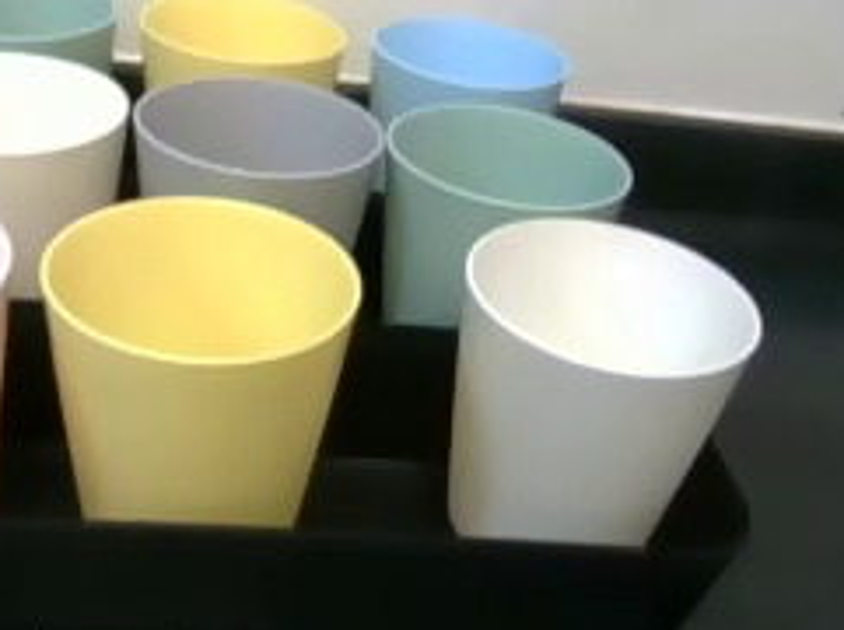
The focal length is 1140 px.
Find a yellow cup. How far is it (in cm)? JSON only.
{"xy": [201, 285], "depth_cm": 31.8}
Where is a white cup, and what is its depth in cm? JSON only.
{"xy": [614, 327], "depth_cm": 32.6}
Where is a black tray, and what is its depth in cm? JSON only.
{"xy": [372, 575], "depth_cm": 28.7}
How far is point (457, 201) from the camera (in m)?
0.350
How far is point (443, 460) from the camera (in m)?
0.370
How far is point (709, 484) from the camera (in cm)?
32.4
